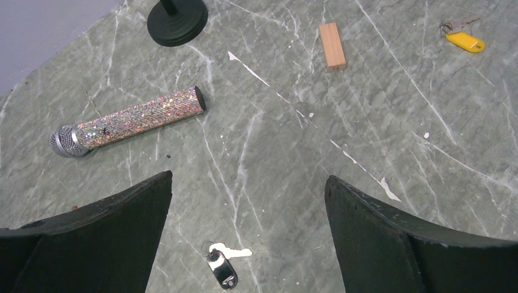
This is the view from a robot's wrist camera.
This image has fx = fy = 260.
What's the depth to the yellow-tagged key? 350 millimeters, roughly.
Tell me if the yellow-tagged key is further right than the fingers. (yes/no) Yes.
